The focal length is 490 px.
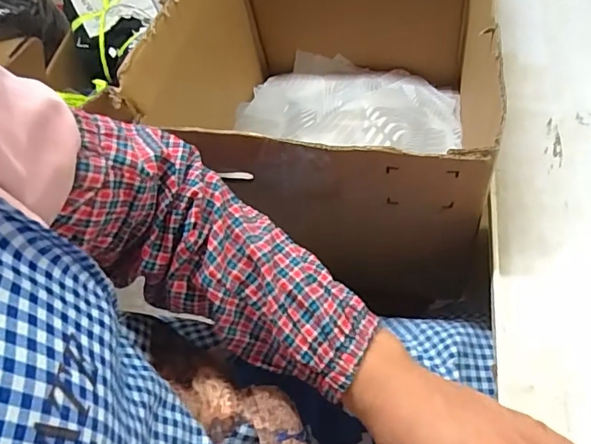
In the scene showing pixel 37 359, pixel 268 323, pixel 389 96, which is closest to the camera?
pixel 37 359

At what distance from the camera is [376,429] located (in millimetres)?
320

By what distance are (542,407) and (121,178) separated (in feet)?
1.044

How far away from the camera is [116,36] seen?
57.21 inches

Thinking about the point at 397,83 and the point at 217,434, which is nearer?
the point at 217,434

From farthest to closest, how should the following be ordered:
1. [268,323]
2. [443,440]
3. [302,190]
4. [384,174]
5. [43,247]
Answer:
[302,190], [384,174], [268,323], [443,440], [43,247]

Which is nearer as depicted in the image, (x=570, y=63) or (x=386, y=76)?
(x=570, y=63)

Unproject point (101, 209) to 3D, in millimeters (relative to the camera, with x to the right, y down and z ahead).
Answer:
(-110, -9, 293)

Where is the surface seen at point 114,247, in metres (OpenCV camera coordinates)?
(-0.113, 0.014, 0.323)

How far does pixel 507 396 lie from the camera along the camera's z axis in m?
0.350

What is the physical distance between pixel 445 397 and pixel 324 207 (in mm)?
217

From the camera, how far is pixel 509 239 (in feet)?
1.359

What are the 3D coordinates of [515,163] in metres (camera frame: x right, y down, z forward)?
(0.212, -0.056, 0.448)

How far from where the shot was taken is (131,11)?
1.420m

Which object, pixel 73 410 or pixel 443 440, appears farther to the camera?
pixel 443 440

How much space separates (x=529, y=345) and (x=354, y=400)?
5.85 inches

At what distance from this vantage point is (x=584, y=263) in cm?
40.5

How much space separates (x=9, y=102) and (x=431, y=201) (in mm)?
312

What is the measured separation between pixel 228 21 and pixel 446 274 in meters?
0.508

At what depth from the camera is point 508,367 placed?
1.188 ft

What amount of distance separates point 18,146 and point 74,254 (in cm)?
5.6

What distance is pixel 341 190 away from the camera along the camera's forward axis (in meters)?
0.443

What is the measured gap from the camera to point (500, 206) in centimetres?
42.8
